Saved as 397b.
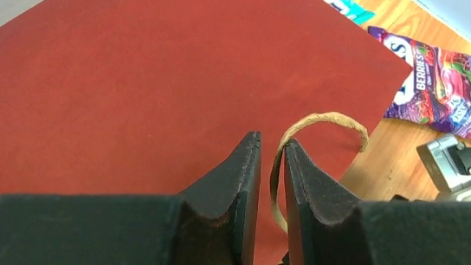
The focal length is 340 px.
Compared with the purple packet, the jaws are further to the left in the image.
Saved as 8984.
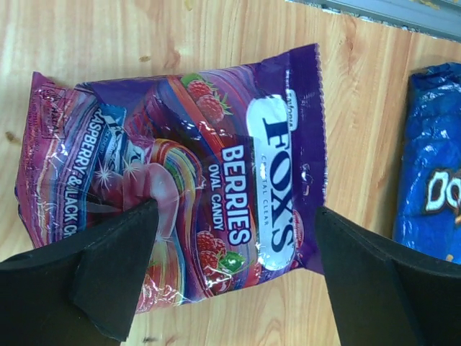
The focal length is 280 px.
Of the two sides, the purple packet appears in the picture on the left.
